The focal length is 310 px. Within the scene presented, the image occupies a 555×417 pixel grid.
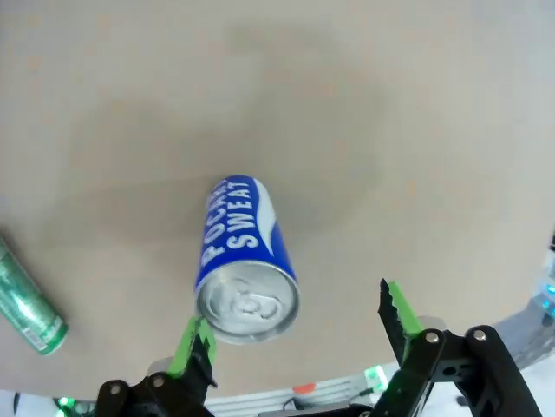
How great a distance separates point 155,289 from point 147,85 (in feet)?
0.62

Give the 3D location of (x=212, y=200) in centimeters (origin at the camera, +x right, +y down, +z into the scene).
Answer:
(-4.6, -0.9, 21.9)

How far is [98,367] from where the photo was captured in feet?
1.08

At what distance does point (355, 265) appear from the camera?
0.31 meters

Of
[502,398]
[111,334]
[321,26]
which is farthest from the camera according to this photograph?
[111,334]

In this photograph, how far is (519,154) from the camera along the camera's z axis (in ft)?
0.93

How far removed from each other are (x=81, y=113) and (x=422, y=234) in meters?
0.34

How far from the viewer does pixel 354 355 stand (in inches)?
14.68

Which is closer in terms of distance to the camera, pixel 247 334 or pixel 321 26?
pixel 247 334

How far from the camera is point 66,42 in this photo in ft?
0.59

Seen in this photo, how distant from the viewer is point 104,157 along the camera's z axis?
0.746 ft

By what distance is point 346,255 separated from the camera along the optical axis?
0.30 metres

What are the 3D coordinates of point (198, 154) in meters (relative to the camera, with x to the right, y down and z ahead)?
(-0.063, -0.046, 0.239)

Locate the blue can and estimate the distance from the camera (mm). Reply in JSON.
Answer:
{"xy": [239, 227], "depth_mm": 162}

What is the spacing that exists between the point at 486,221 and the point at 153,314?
1.264 ft

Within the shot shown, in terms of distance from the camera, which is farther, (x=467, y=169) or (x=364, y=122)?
(x=467, y=169)

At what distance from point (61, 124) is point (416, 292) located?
40.2 centimetres

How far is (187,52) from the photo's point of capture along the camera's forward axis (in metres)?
0.20
